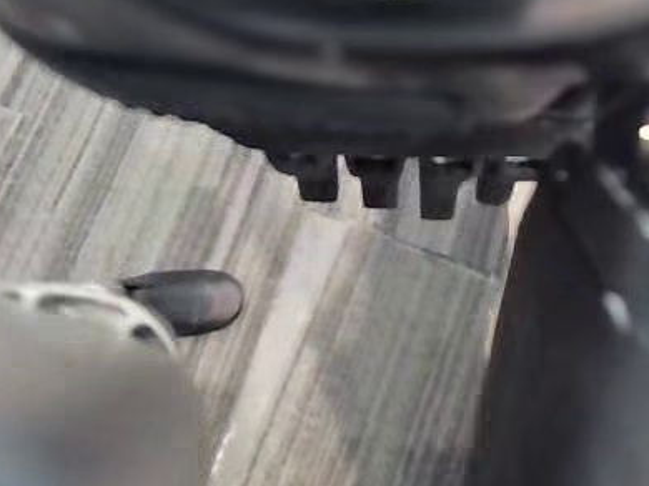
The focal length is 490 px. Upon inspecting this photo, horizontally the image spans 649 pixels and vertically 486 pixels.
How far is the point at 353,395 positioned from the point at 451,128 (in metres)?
0.592

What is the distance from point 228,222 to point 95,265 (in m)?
0.144

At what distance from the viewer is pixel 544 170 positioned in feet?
0.180

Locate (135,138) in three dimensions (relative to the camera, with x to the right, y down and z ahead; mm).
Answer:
(-207, -117, 589)

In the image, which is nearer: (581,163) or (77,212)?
(581,163)

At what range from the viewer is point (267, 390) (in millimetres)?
608

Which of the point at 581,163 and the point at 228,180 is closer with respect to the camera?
the point at 581,163

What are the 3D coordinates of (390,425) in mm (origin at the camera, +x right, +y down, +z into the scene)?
(82, 222, 618)

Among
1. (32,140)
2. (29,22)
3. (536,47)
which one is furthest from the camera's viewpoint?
(32,140)

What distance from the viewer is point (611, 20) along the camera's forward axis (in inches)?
1.49

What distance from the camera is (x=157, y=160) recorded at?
23.30 inches

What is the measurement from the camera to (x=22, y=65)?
0.582 m

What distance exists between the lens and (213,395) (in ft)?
1.981

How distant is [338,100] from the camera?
0.053 m

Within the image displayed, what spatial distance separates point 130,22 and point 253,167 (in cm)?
55.7

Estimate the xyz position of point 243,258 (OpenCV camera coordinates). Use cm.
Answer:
(-9.1, 1.8, 60.2)

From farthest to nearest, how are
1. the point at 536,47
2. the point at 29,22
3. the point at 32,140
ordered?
the point at 32,140
the point at 29,22
the point at 536,47

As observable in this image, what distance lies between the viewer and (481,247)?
621 millimetres

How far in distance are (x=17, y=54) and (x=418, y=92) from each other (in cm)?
65.7

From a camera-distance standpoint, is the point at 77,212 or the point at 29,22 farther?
the point at 77,212

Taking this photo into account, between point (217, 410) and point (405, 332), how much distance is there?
9.13 inches

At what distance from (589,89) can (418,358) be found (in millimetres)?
602

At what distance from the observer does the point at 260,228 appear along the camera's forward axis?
0.602 metres
